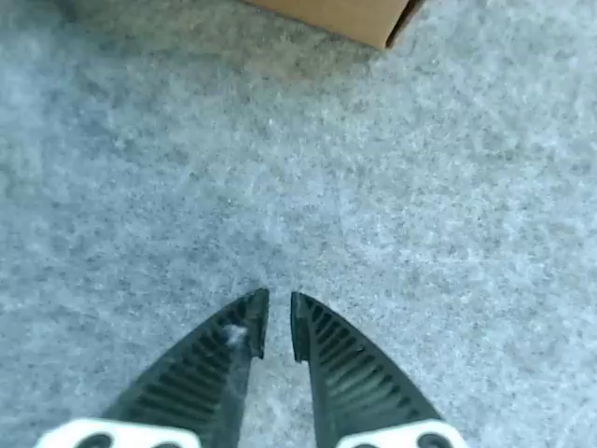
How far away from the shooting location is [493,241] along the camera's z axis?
14.3 cm

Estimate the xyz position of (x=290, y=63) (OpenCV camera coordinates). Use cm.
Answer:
(-0.7, -5.4, 14.1)

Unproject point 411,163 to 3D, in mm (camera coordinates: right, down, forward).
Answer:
(34, -20, 142)

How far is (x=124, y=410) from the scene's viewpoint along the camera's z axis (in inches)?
3.10

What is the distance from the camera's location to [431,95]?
14.5 centimetres

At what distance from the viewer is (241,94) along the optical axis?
0.452 ft

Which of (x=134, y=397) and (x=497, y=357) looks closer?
(x=134, y=397)

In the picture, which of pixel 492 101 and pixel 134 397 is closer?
pixel 134 397

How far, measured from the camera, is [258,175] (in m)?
0.136

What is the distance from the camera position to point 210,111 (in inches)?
5.36

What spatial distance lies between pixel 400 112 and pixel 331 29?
0.119 ft

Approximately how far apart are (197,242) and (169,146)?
0.105 ft

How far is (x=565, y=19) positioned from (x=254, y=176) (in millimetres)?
128

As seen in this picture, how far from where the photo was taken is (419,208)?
0.463 ft

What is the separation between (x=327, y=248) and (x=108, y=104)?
83 millimetres

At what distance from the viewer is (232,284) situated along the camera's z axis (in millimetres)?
131

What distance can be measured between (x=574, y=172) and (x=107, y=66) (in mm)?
161

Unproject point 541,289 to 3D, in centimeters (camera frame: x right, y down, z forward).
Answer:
(7.8, 2.2, 14.3)

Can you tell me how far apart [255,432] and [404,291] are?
0.208ft

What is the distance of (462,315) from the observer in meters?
0.139

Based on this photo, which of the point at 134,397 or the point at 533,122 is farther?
the point at 533,122
